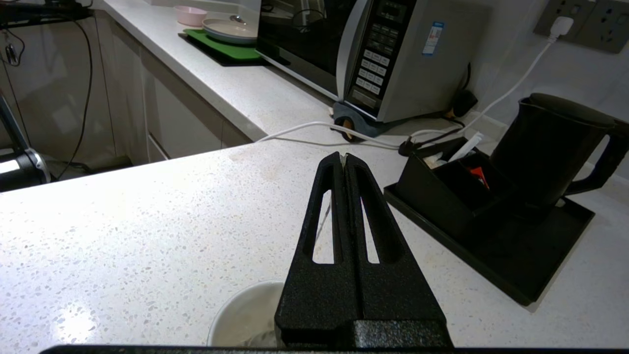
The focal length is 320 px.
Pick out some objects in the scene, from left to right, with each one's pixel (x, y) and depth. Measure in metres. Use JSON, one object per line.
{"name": "pink bowl", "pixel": [187, 15], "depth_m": 1.128}
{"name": "white plate", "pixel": [228, 31], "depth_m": 0.988}
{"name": "green cutting board", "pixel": [237, 52], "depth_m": 0.925}
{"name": "white bowl", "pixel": [249, 313], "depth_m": 0.226}
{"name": "microwave oven", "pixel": [385, 60], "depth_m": 0.630}
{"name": "black storage box", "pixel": [454, 200], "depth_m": 0.422}
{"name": "black tray", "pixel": [520, 257], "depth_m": 0.454}
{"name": "black electric kettle", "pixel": [550, 138], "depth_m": 0.484}
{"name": "white charging cable", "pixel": [561, 25], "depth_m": 0.683}
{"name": "white plug", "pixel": [562, 25], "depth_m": 0.683}

